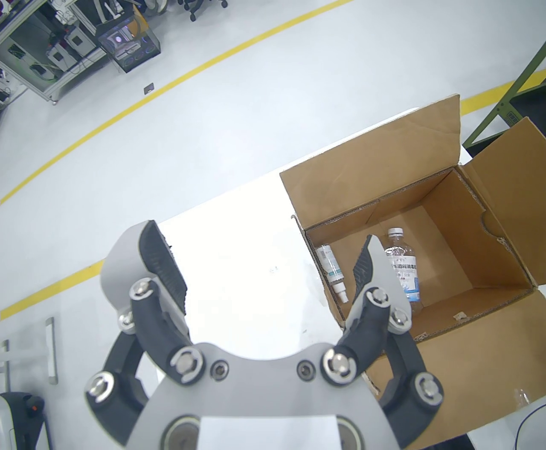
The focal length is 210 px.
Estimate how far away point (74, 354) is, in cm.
134.8
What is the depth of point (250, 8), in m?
1.905
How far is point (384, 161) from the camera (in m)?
0.336
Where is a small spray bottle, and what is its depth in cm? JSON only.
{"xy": [325, 253], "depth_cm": 47.8}
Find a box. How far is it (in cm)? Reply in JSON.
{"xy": [472, 222], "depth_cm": 35.8}
